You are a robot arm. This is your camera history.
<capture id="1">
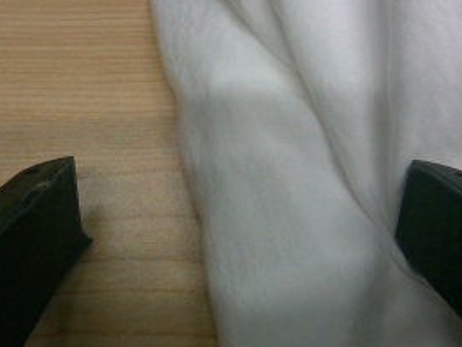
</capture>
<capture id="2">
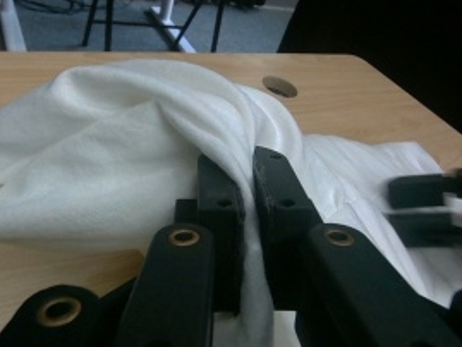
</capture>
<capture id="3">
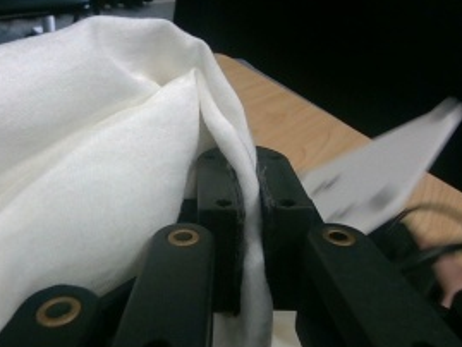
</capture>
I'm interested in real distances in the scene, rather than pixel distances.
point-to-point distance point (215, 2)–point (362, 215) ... 1387 mm
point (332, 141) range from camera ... 496 mm
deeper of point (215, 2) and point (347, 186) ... point (215, 2)
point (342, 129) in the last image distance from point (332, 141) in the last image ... 41 mm
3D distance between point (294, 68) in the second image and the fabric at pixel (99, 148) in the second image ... 489 mm
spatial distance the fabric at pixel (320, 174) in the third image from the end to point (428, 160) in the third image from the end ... 28 mm
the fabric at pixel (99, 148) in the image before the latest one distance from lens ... 109 mm
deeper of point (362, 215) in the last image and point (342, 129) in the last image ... point (342, 129) in the last image
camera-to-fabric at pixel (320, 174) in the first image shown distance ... 98 mm
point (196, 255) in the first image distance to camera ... 125 mm
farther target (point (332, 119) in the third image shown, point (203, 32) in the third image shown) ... point (203, 32) in the third image shown
